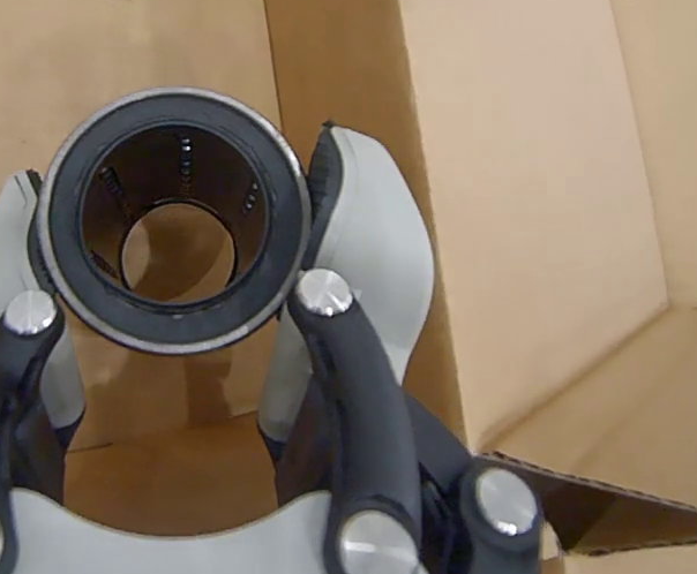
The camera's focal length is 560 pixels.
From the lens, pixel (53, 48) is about 0.152 meters away.
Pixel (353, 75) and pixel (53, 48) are 0.097 meters apart.
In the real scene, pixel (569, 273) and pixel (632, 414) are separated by 0.044 meters, point to point.
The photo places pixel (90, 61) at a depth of 0.158 meters.
